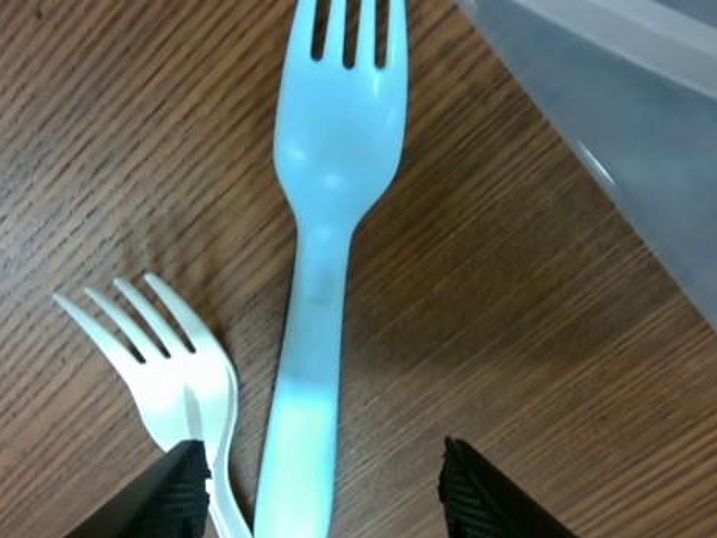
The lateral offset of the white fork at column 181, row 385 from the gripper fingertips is 1.5 in left.
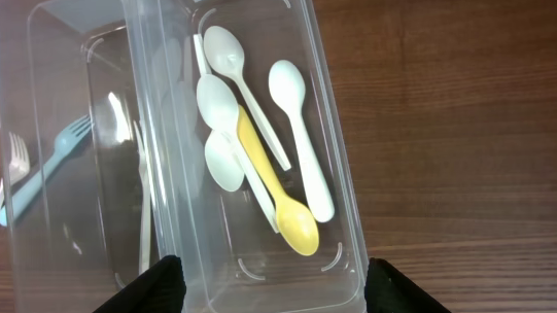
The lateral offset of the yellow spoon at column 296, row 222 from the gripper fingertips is 0.7 in right.
